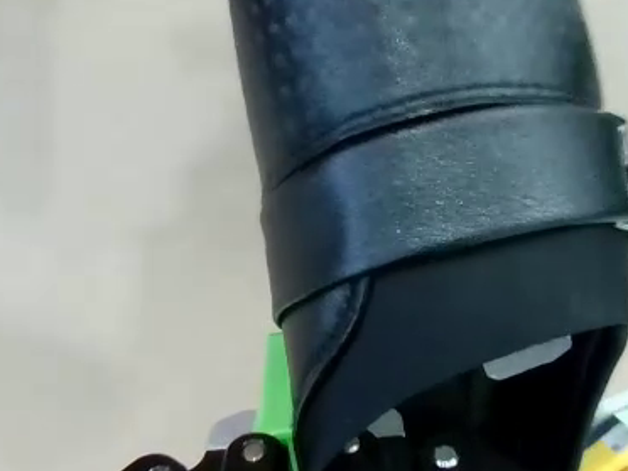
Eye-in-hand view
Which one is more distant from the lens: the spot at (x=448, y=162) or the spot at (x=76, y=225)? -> spot at (x=76, y=225)
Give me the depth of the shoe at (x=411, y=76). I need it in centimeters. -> 9.2
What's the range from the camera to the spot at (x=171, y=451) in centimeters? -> 35.5
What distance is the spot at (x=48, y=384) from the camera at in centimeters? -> 33.2
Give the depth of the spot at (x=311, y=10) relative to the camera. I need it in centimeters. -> 9.7
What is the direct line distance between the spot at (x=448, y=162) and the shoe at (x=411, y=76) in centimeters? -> 1.5
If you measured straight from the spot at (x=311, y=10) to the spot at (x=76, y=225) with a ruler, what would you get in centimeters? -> 25.3
